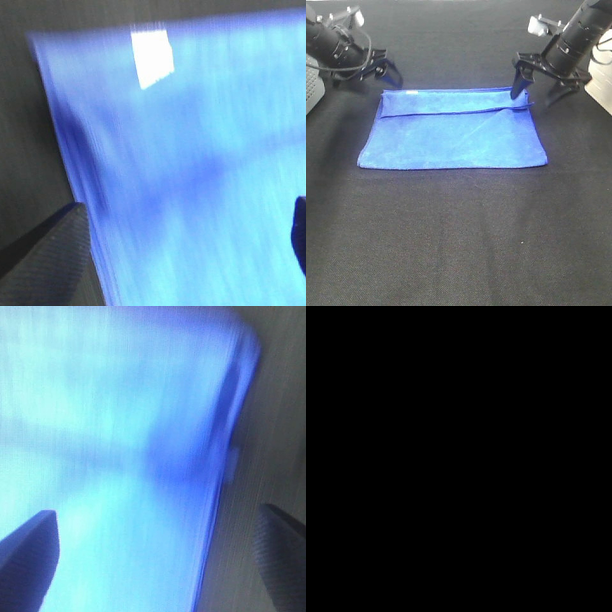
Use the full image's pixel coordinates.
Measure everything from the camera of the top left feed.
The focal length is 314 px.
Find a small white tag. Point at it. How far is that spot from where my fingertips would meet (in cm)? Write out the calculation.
Where the fingertips would meet: at (187, 221), depth ≈ 12.1 cm
Small white tag: at (152, 59), depth ≈ 20.8 cm
Forward = object depth - fingertip depth = 20.8 - 12.1 = 8.7 cm
Right of the fingertips ≈ -2.3 cm
Down from the fingertips ≈ -8.4 cm
Total distance = √(forward² + right² + down²) = √(8.7² + (-2.3)² + (-8.4)²) = 12.3 cm
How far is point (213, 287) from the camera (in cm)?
20.4
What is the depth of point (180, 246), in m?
0.200
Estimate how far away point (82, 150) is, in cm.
18.4
